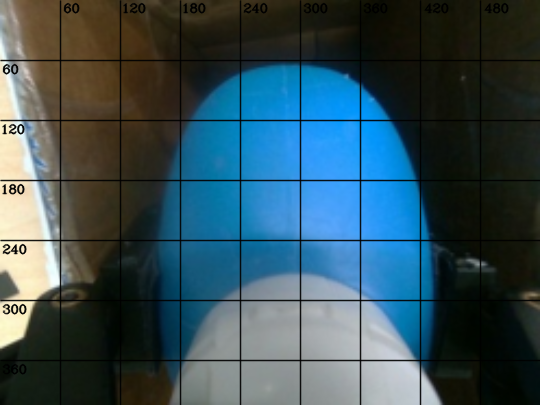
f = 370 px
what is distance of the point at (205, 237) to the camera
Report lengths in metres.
0.074 m
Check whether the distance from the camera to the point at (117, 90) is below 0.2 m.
Yes
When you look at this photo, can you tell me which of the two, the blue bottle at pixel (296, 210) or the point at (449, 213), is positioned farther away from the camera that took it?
The point at (449, 213)
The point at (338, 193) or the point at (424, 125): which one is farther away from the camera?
The point at (424, 125)
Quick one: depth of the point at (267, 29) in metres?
0.190 m
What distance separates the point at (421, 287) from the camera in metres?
0.076 m
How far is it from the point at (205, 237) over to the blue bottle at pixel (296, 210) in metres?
0.019 m
